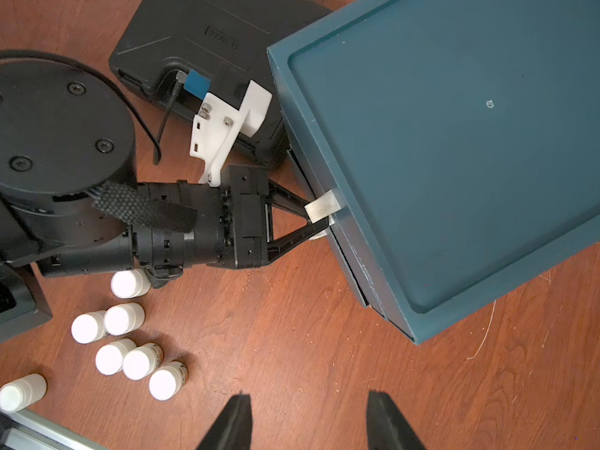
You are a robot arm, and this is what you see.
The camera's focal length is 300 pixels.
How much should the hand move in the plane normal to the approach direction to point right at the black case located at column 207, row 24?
You'd move 0.129m left and 0.143m up.
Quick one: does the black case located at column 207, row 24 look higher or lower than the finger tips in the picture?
In the picture, the black case located at column 207, row 24 appears higher than the finger tips.
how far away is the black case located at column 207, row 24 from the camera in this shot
That's 0.353m.
